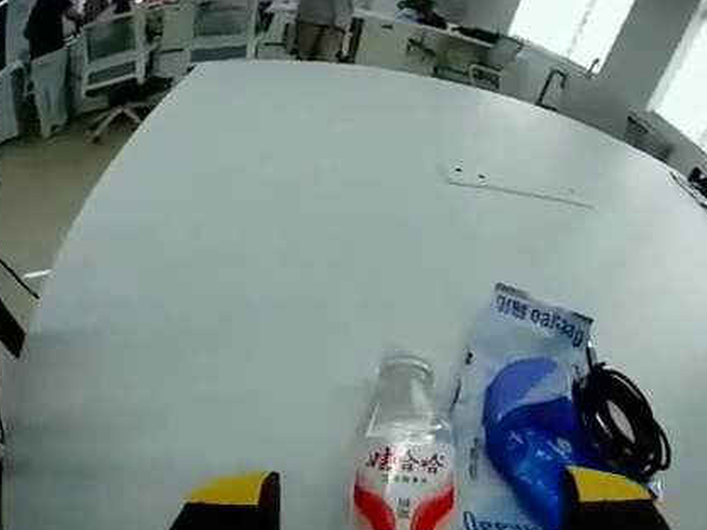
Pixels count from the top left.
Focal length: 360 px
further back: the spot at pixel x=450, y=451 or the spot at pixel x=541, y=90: spot at pixel x=541, y=90
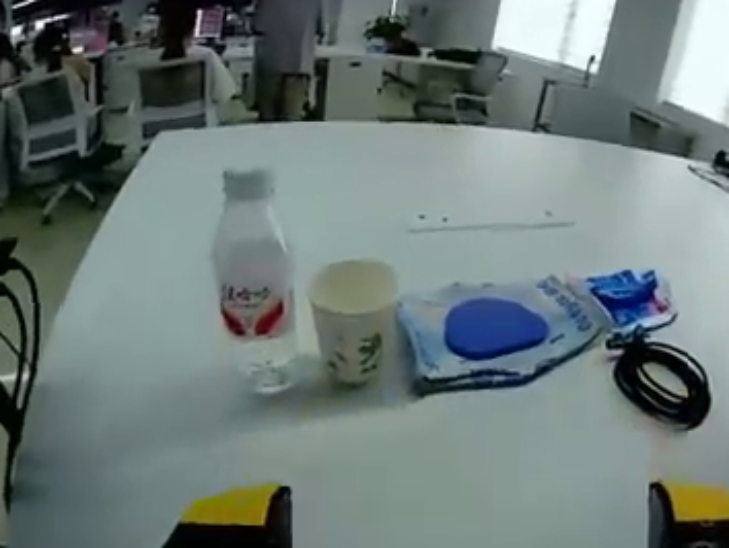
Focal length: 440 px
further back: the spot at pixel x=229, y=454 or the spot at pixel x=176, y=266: spot at pixel x=176, y=266
